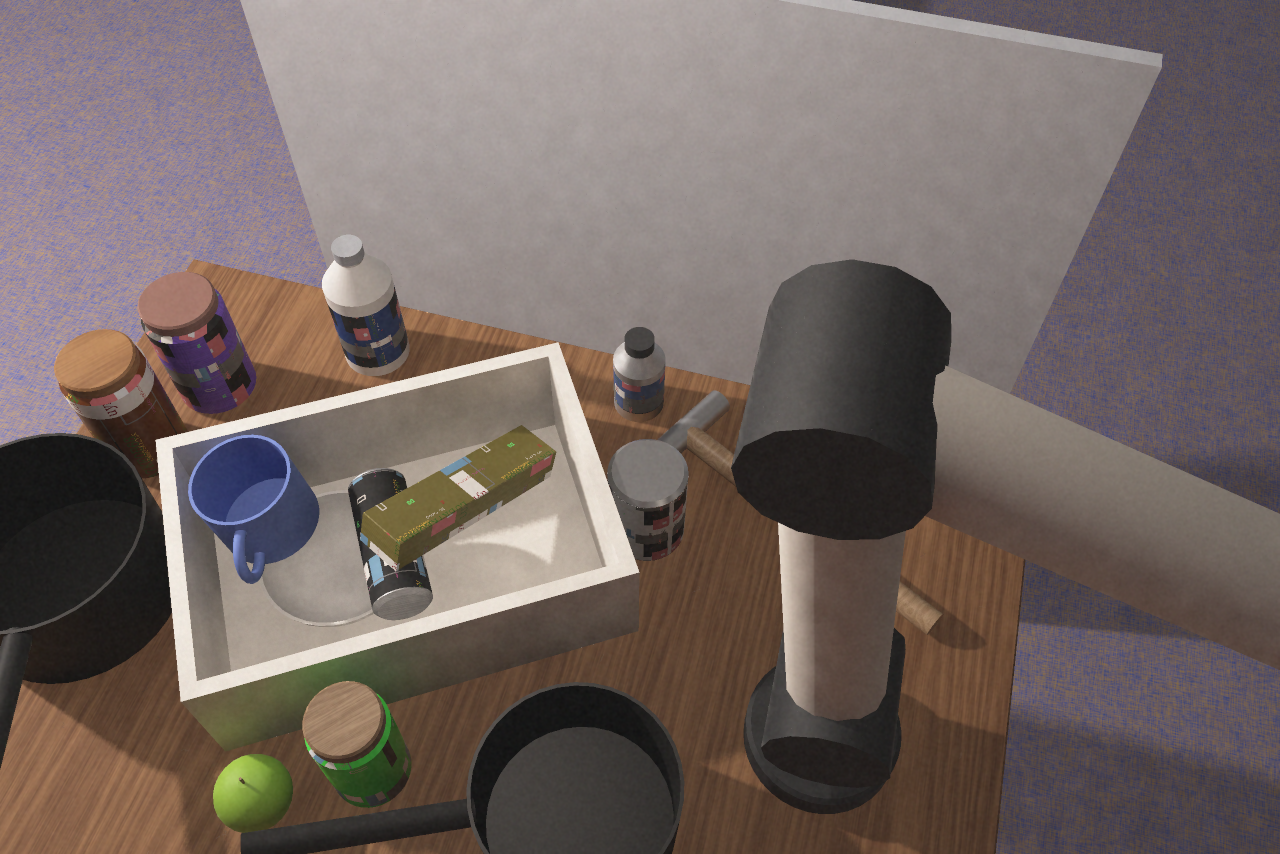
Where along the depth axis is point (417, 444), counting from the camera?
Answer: 114.9 cm
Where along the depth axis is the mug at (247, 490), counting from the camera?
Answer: 109.0 cm
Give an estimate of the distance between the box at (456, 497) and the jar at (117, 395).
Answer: 33.1 cm
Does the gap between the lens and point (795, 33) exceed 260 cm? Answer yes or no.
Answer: No
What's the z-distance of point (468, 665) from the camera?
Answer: 101.5 cm
